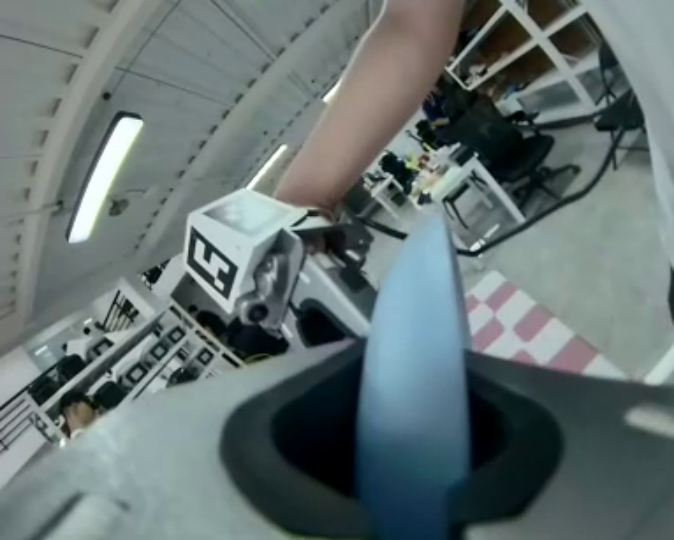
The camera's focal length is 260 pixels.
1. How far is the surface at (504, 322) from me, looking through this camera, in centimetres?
57.6 cm
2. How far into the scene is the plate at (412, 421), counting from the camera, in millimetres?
81 mm
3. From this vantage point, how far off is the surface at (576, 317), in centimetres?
115.2 cm
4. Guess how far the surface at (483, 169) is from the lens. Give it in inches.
67.1 in
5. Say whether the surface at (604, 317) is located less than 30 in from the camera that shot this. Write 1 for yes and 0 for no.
0
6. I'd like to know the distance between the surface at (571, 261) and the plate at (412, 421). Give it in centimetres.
193.4 cm
